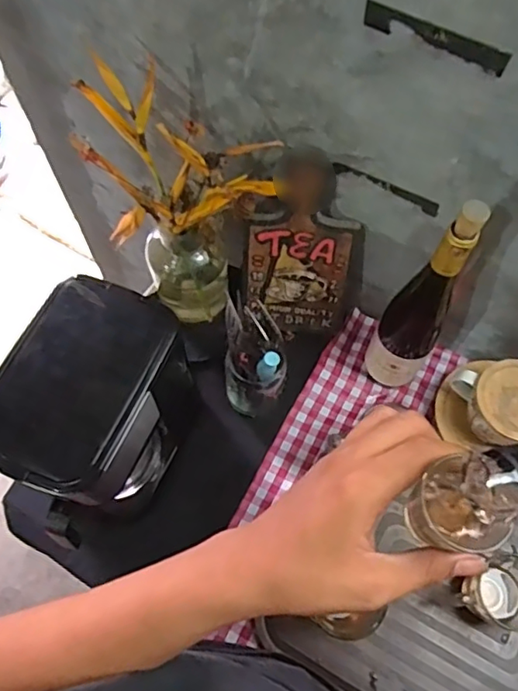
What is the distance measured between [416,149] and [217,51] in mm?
220

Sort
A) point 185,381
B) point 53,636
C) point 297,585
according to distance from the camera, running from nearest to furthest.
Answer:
point 297,585 → point 53,636 → point 185,381

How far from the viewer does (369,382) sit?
2.566ft

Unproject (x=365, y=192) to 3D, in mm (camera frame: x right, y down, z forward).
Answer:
(119, -170, 627)

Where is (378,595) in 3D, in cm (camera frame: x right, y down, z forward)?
(6.1, 12.7, 29.1)

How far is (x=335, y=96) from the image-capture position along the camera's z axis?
0.535 m

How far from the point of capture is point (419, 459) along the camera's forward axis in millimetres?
298

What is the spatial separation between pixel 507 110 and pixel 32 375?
469 mm

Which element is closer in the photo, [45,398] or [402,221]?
[45,398]

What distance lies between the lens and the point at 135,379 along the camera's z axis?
0.526m

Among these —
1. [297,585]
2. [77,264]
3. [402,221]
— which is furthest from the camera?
[77,264]

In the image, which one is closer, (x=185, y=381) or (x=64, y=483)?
(x=64, y=483)

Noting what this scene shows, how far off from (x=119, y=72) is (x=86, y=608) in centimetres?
56.8

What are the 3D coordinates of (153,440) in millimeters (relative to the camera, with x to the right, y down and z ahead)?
(-127, 114, 694)

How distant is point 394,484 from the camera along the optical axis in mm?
296

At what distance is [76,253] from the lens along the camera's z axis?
1859 millimetres

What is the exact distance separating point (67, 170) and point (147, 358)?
0.534 m

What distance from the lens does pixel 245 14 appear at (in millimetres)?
506

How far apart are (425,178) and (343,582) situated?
410mm

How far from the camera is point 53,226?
1902 mm

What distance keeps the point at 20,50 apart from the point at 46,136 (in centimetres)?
15.2

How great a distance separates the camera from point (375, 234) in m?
0.676

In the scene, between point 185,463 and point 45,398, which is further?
point 185,463
